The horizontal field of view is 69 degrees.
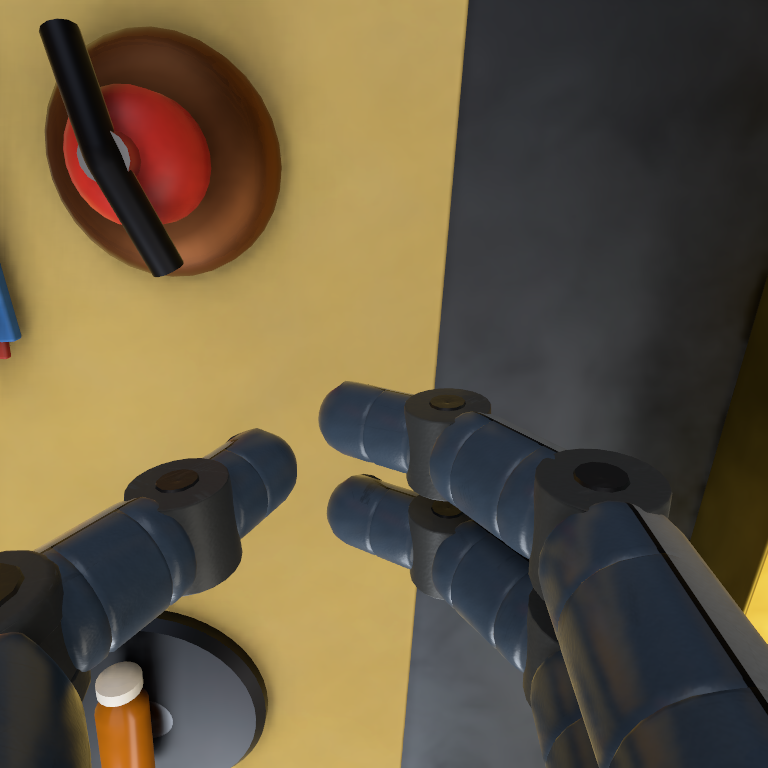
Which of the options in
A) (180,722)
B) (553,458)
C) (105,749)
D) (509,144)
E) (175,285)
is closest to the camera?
(553,458)

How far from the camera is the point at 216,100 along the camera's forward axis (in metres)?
0.24

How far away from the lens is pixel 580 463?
3.15 inches

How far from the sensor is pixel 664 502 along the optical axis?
0.231 feet

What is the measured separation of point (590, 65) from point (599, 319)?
0.406 ft

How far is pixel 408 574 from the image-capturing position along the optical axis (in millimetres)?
361

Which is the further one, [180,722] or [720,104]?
[180,722]

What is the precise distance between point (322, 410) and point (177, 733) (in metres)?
0.39

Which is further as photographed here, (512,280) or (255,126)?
(512,280)

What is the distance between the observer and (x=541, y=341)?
309 mm

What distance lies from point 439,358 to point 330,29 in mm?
168

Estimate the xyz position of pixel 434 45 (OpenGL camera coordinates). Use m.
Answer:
(0.023, 0.155, -0.256)

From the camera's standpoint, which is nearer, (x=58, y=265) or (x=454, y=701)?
(x=58, y=265)

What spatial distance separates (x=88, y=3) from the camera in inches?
9.88

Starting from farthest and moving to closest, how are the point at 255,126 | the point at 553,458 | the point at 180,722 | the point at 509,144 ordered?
the point at 180,722
the point at 509,144
the point at 255,126
the point at 553,458

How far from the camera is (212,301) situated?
29.9cm

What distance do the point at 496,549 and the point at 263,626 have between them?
0.33m

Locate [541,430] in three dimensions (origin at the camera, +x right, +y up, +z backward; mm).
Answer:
(93, -27, -328)

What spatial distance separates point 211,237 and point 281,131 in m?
0.06

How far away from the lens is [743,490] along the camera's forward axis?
0.997 feet

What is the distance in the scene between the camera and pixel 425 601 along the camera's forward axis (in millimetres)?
373

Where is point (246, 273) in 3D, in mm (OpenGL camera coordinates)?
(-72, 58, -293)

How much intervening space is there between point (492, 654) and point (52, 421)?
1.061 ft
